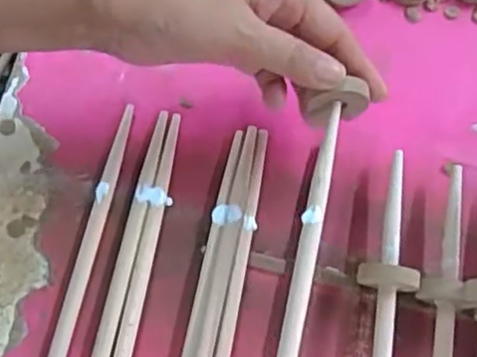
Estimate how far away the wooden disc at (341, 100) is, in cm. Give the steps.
Opposite edges: (302, 116), (369, 89)
Actual size ≈ 4.1 cm
Apparent size = √((369 − 302)² + (116 − 89)²) = 72 px
Focal length ≈ 660 px
Distance from the camera = focal length × actual size / apparent size = 660 × 4.1 / 72 = 37.6 cm
